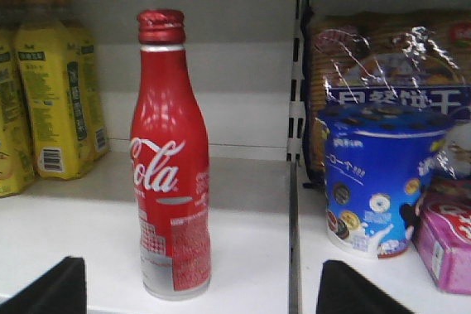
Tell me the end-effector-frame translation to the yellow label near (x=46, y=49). left 16.9 cm, up 4.9 cm and forward 37.5 cm
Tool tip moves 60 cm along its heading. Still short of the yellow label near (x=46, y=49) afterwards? no
